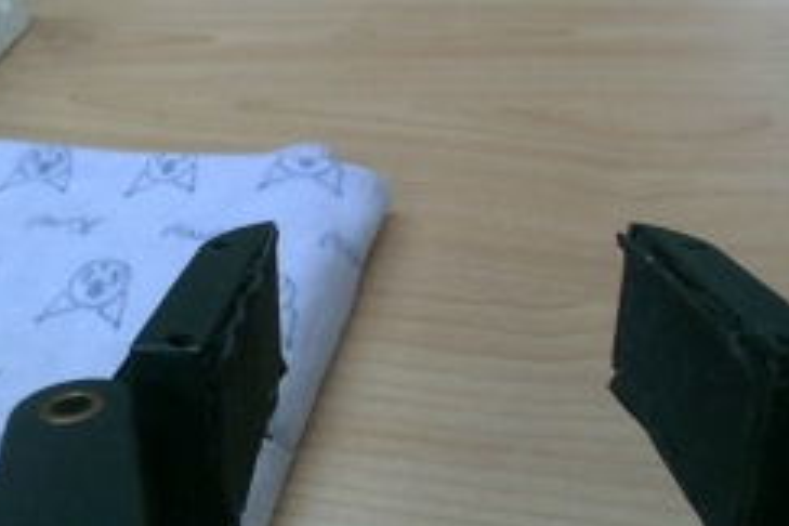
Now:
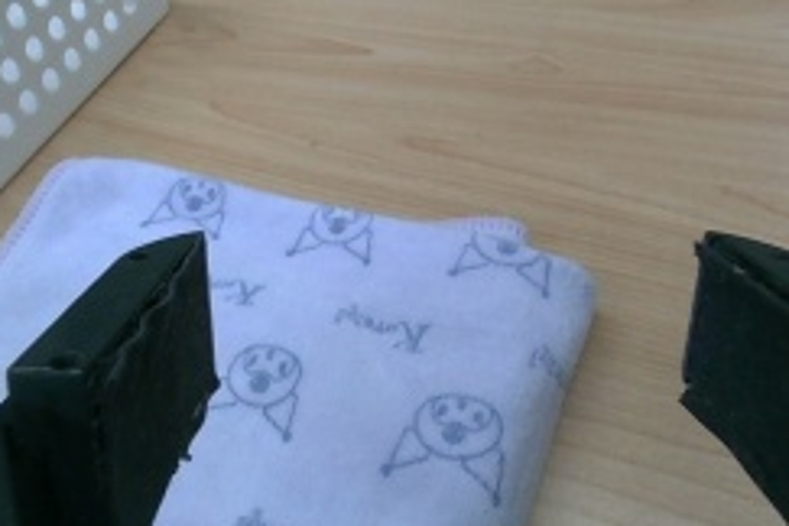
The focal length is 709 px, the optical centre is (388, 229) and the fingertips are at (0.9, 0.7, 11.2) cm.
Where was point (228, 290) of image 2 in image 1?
[70, 225]
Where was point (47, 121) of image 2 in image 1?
out of view
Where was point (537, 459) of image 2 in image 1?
[330, 317]
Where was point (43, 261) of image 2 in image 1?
out of view
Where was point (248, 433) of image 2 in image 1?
[85, 327]
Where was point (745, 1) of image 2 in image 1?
out of view
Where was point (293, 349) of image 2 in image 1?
[124, 260]
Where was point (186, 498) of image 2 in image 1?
[30, 381]
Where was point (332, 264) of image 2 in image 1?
[162, 196]
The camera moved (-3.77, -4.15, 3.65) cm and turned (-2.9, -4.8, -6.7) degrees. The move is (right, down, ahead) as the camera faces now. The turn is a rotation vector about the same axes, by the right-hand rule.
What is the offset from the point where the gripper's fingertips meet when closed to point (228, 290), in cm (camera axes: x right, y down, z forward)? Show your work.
Same point in image 1: (70, 225)
Lens distortion: small
Without the rotation = (70, 225) rotated by (2.9, 4.8, 6.7) degrees = (143, 157)
Parallax in y = 157 - 290 = -133 px
Pixels from centre = 157 - 229 = -72 px
Depth = (focal length * move down - pixels from centre * move ahead) / parallax = (709 * (-4.15) - (-72) * 3.65) / (-133) = (-2942.35 - (-262.8)) / (-133) = -2679.55 / (-133) = 20.1 cm
Right of the camera = (x - centre x) * depth / focal length = (228 - 388) * 20.1 / 709 = -4.5 cm
Down from the camera = (y - centre y) * depth / focal length = (290 - 229) * 20.1 / 709 = 1.7 cm
Offset = (right, down, depth) - fingertips = (-4.5, 1.7, 20.1) - (0.9, 0.7, 11.2) = (-5.4, 1.0, 8.9) cm
Is that point where the fingertips would close? no
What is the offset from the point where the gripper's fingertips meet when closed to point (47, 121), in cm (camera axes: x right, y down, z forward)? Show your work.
Same point in image 1: out of view, so can't triangulate
Estimated depth ~ 29.7 cm
Right of the camera = (x - centre x) * depth / focal length = (47 - 388) * 29.7 / 709 = -14.3 cm
Down from the camera = (y - centre y) * depth / focal length = (121 - 229) * 29.7 / 709 = -4.5 cm
Offset = (right, down, depth) - fingertips = (-14.3, -4.5, 29.7) - (0.9, 0.7, 11.2) = (-15.2, -5.2, 18.5) cm
Is that point where the fingertips would close? no
